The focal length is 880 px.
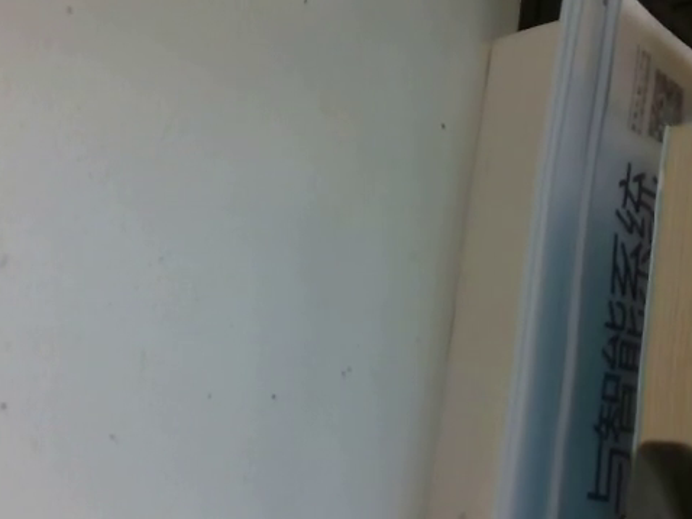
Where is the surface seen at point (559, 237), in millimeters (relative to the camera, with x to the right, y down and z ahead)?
(58, -6, 240)

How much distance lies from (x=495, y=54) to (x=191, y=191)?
127 millimetres

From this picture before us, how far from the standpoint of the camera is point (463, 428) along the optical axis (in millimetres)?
255

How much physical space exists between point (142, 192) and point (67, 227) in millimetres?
20

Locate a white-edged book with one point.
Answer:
(537,363)

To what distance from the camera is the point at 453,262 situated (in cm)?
27.2

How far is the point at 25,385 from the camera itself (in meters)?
0.176

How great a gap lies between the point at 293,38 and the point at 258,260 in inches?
2.33

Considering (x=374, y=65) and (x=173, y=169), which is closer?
(x=173, y=169)

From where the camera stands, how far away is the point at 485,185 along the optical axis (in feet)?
0.897

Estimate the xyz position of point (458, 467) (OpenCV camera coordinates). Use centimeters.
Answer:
(3.3, 6.1, 25.2)

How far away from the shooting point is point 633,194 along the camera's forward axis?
0.845 feet

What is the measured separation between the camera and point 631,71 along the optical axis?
257 millimetres

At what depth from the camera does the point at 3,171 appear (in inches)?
6.90

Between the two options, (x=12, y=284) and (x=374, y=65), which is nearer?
(x=12, y=284)

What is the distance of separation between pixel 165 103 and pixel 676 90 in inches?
6.31

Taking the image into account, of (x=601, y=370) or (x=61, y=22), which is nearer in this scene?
(x=61, y=22)

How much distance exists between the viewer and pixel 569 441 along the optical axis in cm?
23.6
